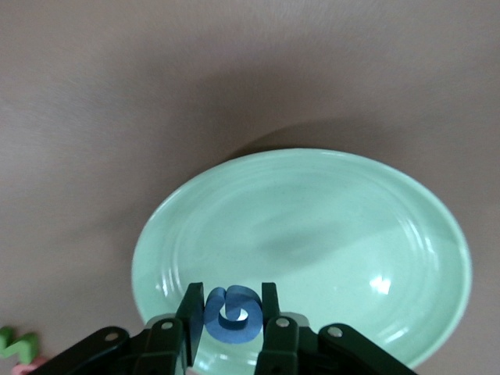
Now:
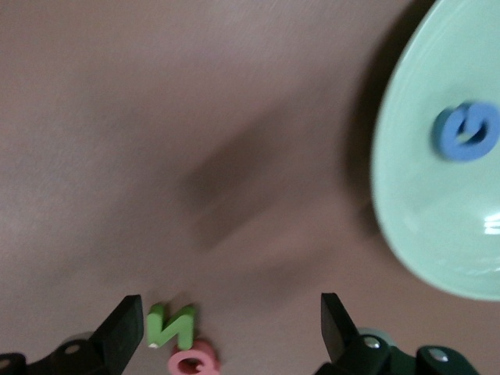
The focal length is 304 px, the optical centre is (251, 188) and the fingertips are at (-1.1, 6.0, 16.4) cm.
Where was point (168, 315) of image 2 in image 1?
[13, 338]
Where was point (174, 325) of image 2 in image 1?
[16, 345]
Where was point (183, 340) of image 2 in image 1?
[21, 357]
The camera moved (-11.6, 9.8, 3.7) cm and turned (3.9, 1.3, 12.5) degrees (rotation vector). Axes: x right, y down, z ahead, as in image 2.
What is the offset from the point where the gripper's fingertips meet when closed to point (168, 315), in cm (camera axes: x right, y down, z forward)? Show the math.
Same point in image 1: (13, 338)
Lens distortion: small
Without the rotation = (13, 338) rotated by (-3.9, -1.3, -12.5) degrees = (34, 420)
Parallax in x = 34 - 168 = -134 px
Pixels from centre = 34 - 251 = -217 px
Depth = (focal length * move right - pixels from centre * move ahead) / parallax = (304 * (-11.6) - (-217) * 3.7) / (-134) = (-3526.4 - (-802.9)) / (-134) = -2723.5 / (-134) = 20.3 cm
Right of the camera = (x - centre x) * depth / focal length = (168 - 251) * 20.3 / 304 = -5.5 cm
Down from the camera = (y - centre y) * depth / focal length = (315 - 188) * 20.3 / 304 = 8.5 cm
Offset = (right, down, depth) - fingertips = (-5.5, 8.5, 20.3) - (-1.1, 6.0, 16.4) = (-4.4, 2.5, 3.9) cm
Is that point where the fingertips would close? no
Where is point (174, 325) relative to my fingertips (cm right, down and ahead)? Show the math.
Same point in image 1: (16, 345)
Lens distortion: small
Without the rotation = (16, 345) rotated by (-3.9, -1.3, -12.5) degrees = (39, 427)
Parallax in x = 39 - 174 = -135 px
Pixels from centre = 39 - 251 = -212 px
Depth = (focal length * move right - pixels from centre * move ahead) / parallax = (304 * (-11.6) - (-212) * 3.7) / (-135) = (-3526.4 - (-784.4)) / (-135) = -2742 / (-135) = 20.3 cm
Right of the camera = (x - centre x) * depth / focal length = (174 - 251) * 20.3 / 304 = -5.1 cm
Down from the camera = (y - centre y) * depth / focal length = (325 - 188) * 20.3 / 304 = 9.1 cm
Offset = (right, down, depth) - fingertips = (-5.1, 9.1, 20.3) - (-1.1, 6.0, 16.4) = (-4.0, 3.1, 3.9) cm
Is that point where the fingertips would close? no
